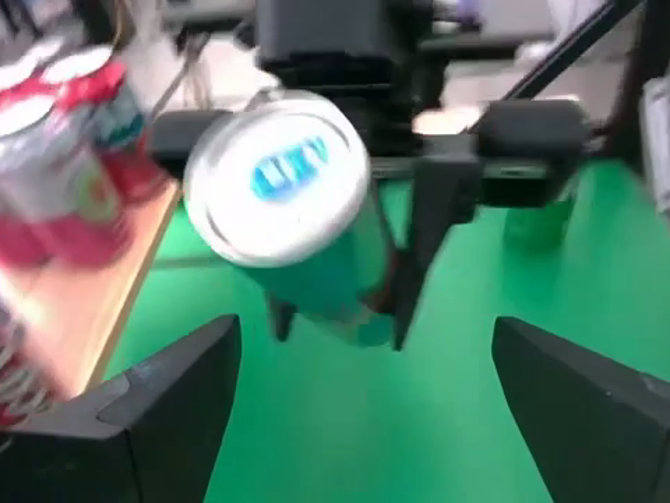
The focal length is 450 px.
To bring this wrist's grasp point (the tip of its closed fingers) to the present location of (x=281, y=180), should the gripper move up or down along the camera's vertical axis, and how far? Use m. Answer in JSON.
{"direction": "up", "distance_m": 0.039}

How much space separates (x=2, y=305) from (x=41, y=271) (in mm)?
134

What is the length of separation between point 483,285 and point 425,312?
7.1cm

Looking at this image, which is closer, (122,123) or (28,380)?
(28,380)

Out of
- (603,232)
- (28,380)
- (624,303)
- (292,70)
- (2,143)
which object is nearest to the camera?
(292,70)

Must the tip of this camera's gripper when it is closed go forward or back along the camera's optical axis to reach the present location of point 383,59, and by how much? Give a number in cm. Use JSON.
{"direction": "forward", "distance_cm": 4.9}

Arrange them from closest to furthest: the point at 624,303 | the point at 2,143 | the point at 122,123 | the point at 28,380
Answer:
1. the point at 28,380
2. the point at 2,143
3. the point at 122,123
4. the point at 624,303

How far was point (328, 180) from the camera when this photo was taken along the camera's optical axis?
11.8 cm

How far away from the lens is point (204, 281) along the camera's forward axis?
54.6cm

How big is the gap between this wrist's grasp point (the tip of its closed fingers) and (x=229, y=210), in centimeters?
5.0

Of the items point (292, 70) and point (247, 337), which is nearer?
point (292, 70)

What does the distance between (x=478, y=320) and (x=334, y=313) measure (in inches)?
12.77

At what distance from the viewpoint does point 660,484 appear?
0.061 m

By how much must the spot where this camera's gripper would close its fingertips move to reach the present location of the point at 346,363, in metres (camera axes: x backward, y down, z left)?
(-0.326, 0.088, -0.003)

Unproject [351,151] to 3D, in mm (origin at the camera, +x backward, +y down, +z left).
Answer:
(-119, -26, -4)

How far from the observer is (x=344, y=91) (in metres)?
0.191

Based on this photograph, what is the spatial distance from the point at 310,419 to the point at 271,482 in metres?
0.060

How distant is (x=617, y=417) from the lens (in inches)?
2.66

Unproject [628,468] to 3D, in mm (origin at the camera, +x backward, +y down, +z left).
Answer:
(-66, 32, -43)

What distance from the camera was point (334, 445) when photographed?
0.381m

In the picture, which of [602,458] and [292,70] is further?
[292,70]

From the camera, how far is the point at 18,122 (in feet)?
0.955

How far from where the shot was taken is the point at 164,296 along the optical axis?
53.6 cm

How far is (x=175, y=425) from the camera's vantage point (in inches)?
2.77

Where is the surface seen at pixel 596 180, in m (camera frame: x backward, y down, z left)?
(-0.577, -0.089, -0.332)

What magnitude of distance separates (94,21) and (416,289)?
442.9 cm

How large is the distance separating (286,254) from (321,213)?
0.046ft
